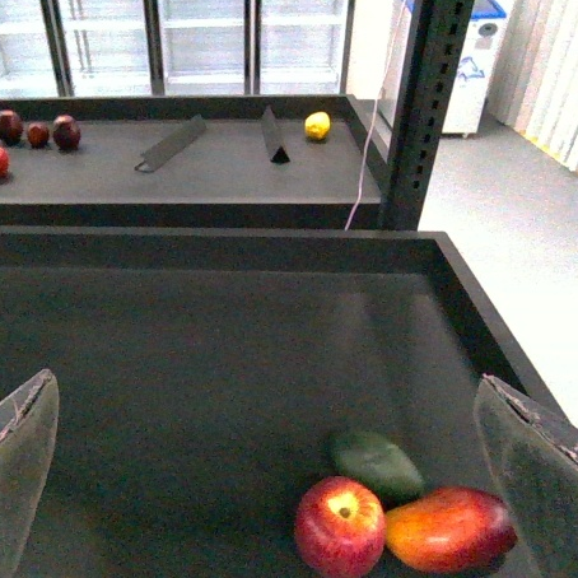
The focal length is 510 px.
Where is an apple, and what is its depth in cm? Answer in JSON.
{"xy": [339, 527], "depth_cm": 42.4}
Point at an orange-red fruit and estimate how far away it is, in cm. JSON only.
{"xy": [450, 527], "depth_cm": 43.5}
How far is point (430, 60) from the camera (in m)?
0.685
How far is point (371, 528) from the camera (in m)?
0.423
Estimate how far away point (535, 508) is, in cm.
8.3
